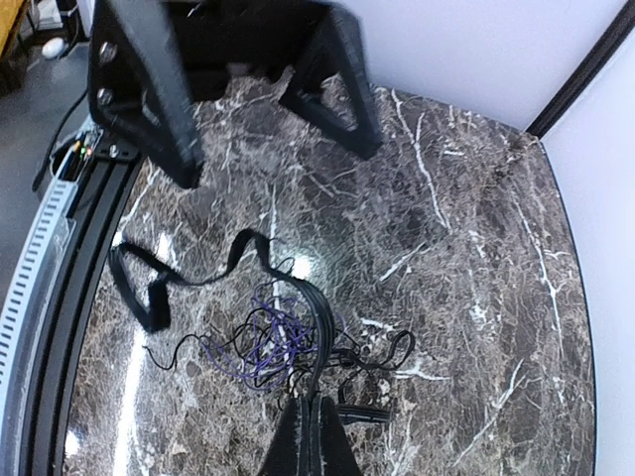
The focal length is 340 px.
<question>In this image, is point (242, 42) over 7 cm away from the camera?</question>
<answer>Yes</answer>
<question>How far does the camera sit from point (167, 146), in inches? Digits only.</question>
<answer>3.9</answer>
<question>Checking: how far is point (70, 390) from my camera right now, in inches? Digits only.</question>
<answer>10.8</answer>
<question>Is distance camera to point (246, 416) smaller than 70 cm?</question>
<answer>Yes</answer>
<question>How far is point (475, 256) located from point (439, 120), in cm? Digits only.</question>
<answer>25.8</answer>
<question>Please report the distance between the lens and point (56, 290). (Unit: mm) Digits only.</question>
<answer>314</answer>
